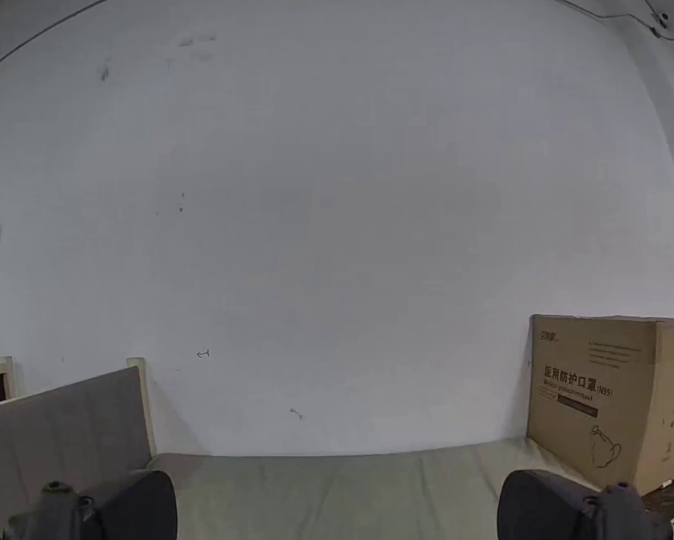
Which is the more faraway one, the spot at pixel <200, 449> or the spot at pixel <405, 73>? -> The spot at pixel <405, 73>.
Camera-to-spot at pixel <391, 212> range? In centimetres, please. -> Approximately 115.7 centimeters.
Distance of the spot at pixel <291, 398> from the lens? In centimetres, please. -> Approximately 106.5 centimeters.
